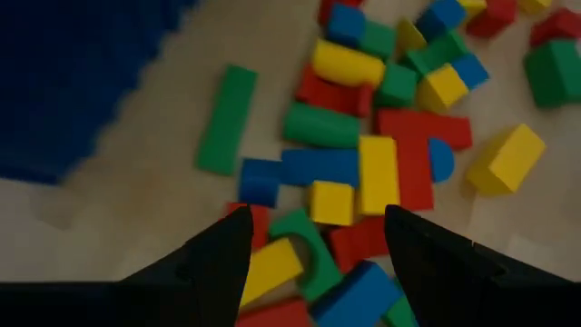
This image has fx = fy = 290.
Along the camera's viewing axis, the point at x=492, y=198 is 29.0 cm out.
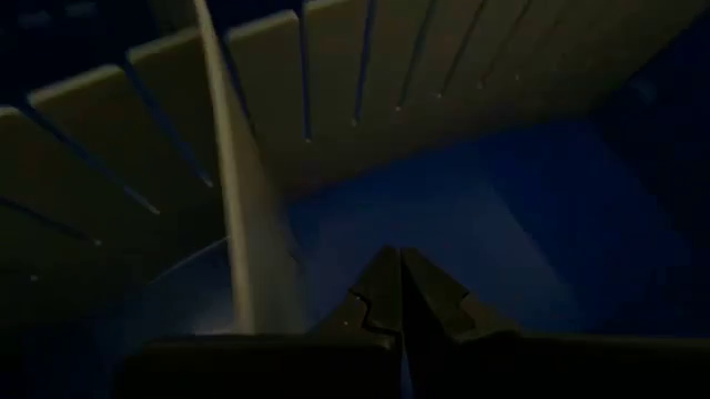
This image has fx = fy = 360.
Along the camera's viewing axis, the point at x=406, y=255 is 9.5 cm out.
